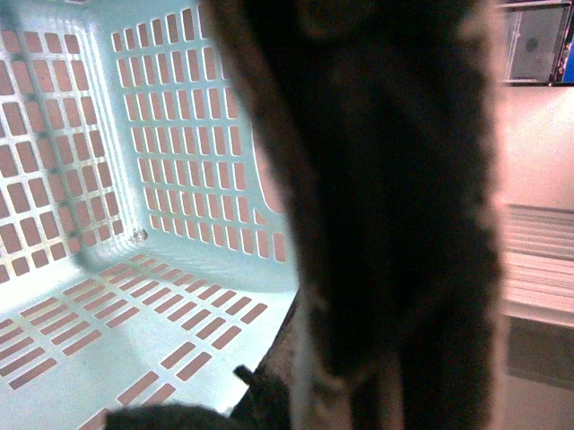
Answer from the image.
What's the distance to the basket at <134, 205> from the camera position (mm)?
332 mm
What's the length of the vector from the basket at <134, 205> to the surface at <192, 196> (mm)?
63 mm
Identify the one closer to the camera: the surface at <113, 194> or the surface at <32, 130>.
the surface at <32, 130>
